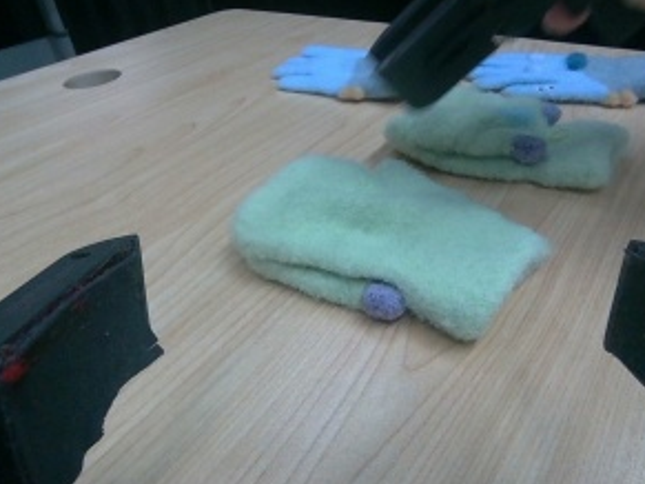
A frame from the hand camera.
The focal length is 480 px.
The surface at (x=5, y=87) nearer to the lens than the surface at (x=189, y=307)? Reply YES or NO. NO
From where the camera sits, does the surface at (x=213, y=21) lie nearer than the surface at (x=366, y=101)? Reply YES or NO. NO
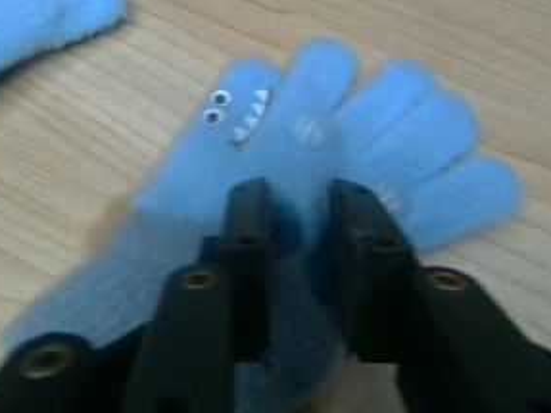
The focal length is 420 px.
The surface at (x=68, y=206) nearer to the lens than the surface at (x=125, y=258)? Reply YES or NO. NO
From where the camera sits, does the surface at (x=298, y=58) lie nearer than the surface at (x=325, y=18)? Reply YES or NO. YES
